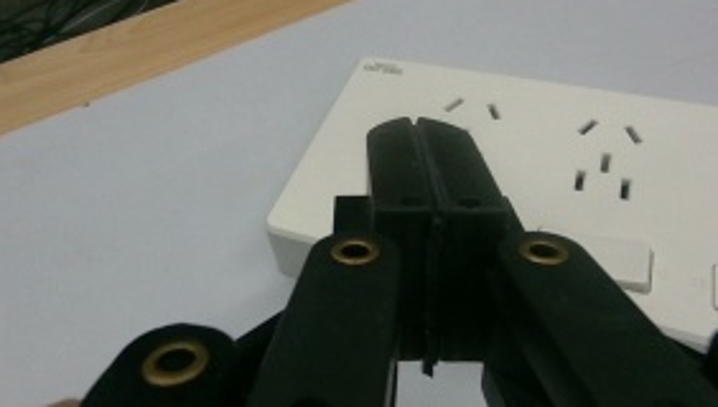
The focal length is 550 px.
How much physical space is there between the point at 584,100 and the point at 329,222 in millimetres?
97

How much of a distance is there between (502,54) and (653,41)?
0.066m

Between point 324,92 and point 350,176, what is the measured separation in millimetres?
79

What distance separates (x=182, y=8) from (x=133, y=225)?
0.187 m

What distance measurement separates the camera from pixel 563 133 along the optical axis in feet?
0.585

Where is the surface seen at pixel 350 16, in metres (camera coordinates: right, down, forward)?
(-0.004, -0.097, 0.283)

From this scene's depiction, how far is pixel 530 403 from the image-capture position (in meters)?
0.074

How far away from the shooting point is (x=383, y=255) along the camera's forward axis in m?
0.078

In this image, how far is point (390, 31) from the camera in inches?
10.62

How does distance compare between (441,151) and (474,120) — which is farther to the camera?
(474,120)

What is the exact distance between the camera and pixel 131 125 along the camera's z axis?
9.82 inches

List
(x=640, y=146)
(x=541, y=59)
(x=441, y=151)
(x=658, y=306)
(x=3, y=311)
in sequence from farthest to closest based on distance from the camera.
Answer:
1. (x=541, y=59)
2. (x=3, y=311)
3. (x=640, y=146)
4. (x=658, y=306)
5. (x=441, y=151)

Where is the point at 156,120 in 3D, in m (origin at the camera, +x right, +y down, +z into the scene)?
(-0.091, -0.037, 0.250)

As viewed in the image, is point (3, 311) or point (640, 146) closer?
point (640, 146)

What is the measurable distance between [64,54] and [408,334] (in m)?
0.318

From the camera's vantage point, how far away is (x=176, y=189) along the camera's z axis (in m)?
0.220

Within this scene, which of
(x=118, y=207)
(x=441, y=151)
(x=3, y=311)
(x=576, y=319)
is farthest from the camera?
(x=118, y=207)

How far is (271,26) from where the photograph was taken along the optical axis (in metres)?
0.317

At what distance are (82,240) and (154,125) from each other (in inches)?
2.46

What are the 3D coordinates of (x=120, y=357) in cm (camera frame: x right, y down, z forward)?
(-2.7, 1.7, 6.3)

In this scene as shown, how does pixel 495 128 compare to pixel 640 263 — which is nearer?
pixel 640 263

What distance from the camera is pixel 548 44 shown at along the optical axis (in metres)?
0.247

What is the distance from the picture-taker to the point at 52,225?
0.712 ft
